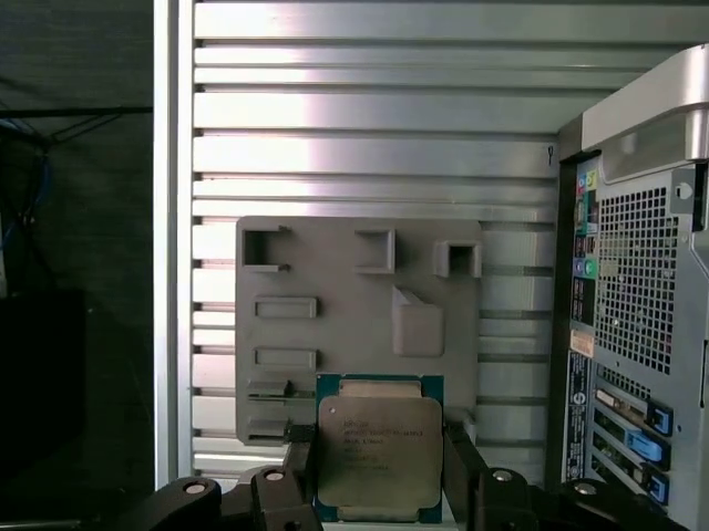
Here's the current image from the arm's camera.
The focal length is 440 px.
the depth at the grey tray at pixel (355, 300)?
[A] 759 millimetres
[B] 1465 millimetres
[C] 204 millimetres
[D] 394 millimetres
D
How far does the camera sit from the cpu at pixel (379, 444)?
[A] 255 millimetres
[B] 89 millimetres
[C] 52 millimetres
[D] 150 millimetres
D
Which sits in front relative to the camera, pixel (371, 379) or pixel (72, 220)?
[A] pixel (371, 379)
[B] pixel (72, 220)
A
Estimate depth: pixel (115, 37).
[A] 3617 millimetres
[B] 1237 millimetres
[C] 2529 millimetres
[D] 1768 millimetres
B
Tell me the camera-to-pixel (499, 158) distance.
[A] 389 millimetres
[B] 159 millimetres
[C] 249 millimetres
A
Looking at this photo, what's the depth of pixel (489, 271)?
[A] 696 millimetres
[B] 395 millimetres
B
